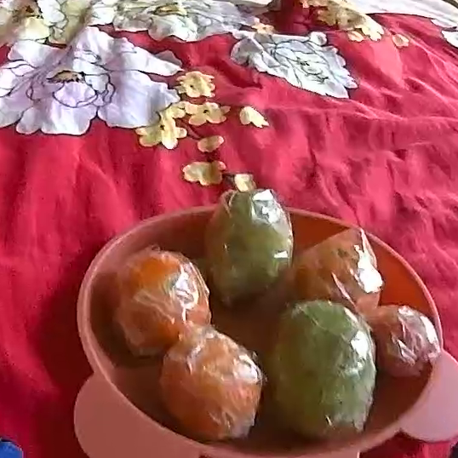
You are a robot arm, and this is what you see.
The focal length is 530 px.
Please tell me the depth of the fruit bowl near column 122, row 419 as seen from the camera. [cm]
17.4 cm
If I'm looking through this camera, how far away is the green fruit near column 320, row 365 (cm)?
18.6 cm
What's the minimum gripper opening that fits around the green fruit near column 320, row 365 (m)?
0.040 m
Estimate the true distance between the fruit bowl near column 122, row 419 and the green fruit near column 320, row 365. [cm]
7.2 cm
